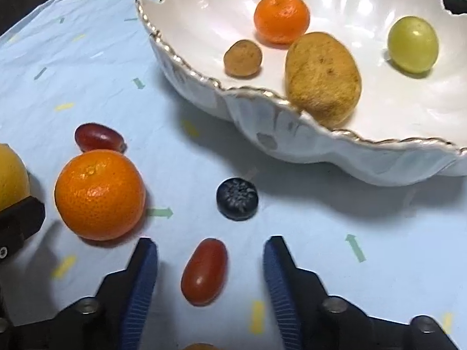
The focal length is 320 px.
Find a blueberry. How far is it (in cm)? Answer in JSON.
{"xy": [237, 199], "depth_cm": 15.2}
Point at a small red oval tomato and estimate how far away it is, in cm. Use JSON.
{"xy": [206, 270], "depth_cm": 12.6}
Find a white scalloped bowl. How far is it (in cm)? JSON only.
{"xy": [454, 120], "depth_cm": 17.6}
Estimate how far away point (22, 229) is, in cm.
12.4
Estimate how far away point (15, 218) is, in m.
0.119
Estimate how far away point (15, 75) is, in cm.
24.7
